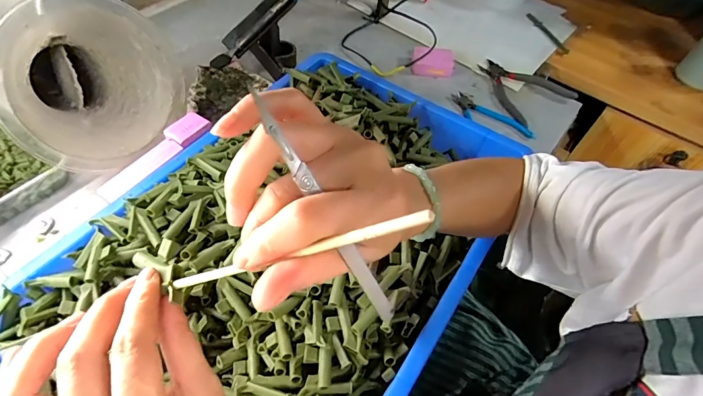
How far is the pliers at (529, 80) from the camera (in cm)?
71.5
